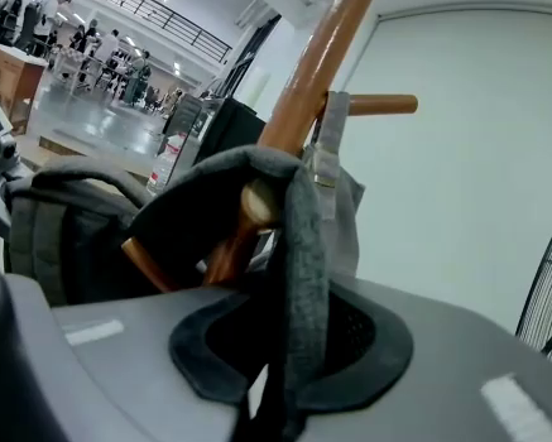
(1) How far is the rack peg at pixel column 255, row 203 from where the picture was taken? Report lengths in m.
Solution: 0.100m
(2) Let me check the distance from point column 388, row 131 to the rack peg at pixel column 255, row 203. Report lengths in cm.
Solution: 114.4cm
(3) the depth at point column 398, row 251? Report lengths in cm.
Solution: 81.8cm
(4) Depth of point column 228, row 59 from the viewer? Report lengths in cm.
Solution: 426.3cm
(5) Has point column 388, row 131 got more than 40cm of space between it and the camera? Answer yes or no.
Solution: Yes
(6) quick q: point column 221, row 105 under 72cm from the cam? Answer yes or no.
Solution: Yes
